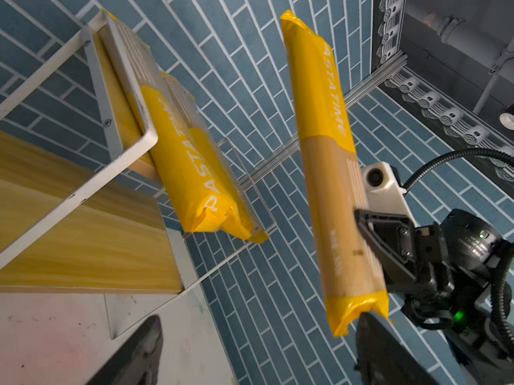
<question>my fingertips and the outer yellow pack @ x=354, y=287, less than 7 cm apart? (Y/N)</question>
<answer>N.</answer>
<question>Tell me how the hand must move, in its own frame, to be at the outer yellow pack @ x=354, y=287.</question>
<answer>7.5 cm right / 7.2 cm down / 7.8 cm forward.</answer>
